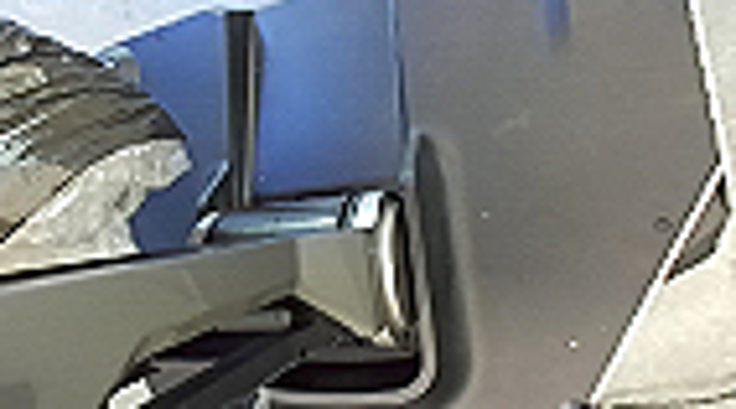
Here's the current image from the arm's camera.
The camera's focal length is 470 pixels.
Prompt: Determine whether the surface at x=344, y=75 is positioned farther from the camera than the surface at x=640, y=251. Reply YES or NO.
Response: YES

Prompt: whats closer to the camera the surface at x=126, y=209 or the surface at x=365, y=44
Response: the surface at x=126, y=209

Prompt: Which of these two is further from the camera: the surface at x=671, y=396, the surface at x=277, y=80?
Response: the surface at x=671, y=396

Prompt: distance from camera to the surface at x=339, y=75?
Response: 49.2 cm

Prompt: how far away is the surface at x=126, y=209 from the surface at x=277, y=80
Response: 25.4 cm

